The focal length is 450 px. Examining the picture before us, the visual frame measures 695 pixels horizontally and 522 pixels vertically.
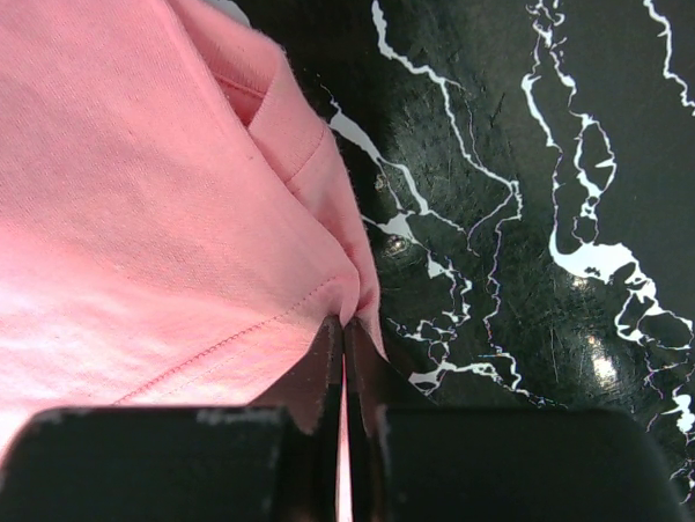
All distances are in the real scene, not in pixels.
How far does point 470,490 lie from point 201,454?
0.019 m

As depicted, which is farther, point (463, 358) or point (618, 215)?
point (463, 358)

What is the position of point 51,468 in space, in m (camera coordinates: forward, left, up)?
(0.032, 0.021, -0.015)

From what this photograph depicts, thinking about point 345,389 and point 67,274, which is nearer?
point 345,389

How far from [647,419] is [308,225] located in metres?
0.181

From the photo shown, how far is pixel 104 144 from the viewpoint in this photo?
11.2 centimetres

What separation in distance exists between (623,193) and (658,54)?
39 mm

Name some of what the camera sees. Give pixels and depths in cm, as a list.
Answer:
- hem (322, 300): 14.1 cm

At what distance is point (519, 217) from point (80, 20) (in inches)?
4.92

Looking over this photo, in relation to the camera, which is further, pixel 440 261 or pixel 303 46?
pixel 440 261

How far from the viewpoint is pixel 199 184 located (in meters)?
0.119

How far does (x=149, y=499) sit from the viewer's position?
1.19 inches

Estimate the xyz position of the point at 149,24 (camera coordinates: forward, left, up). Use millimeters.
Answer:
(101, 44, 52)

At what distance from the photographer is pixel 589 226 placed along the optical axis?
5.66 inches

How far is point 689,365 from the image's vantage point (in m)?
0.183

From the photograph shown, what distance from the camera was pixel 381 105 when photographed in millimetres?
119

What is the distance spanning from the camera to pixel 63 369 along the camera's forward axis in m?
0.142

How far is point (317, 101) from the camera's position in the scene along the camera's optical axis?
0.116 m
